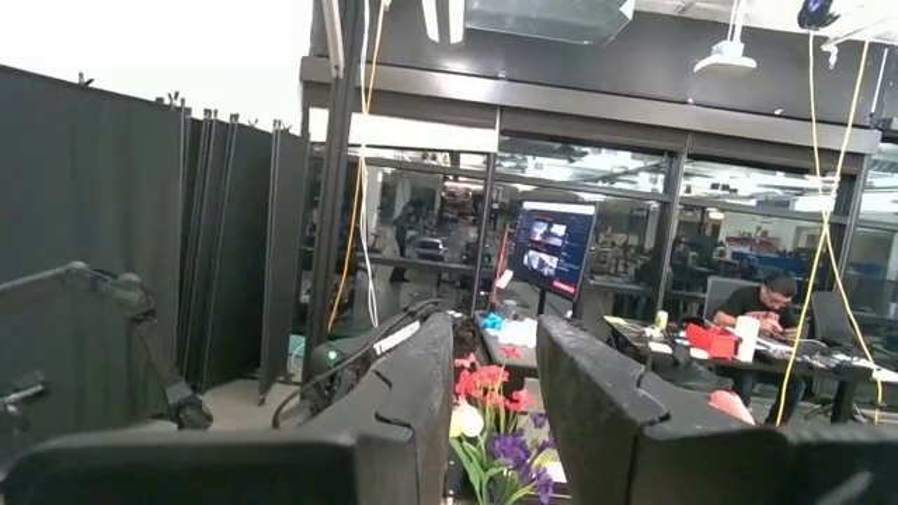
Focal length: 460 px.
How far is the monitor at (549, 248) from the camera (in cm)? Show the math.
Real size ≈ 30.4 cm
Edge pixels: (541, 288), (560, 202)
Apparent size = √((560 - 541)² + (288 - 202)²) = 88 px
Distance from the camera = focal length × real size / apparent size = 460 × 30.4 / 88 = 158.9 cm
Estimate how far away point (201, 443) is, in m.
0.035
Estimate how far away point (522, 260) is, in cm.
174.0
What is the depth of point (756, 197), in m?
3.698
